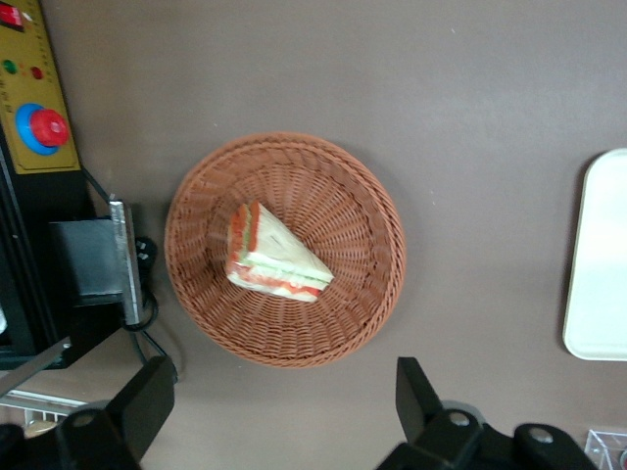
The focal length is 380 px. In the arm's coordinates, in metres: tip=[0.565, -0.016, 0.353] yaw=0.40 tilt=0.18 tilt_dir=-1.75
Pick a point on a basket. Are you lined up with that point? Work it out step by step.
Basket: at (327, 198)
Spot straight below the gripper: (330, 199)
Gap right in the picture ~ -0.004 m
Gap up in the picture ~ 0.003 m
Picture right, in the arm's axes = (cos(yaw), sin(yaw)) = (cos(0.40), sin(0.40)) = (0.921, 0.389)
Picture up, in the arm's axes = (-sin(yaw), cos(yaw)) = (-0.389, 0.921)
Move = gap right * picture right + gap up * picture up = -0.004 * (0.921, 0.389) + 0.003 * (-0.389, 0.921) = (-0.005, 0.001) m
Target = tip + move = (0.565, -0.016) + (-0.005, 0.001) = (0.560, -0.015) m
Length of the move = sqrt((-0.005)**2 + 0.001**2) = 0.005 m
Lined up (within 0.02 m)? 0.005 < 0.02, so yes
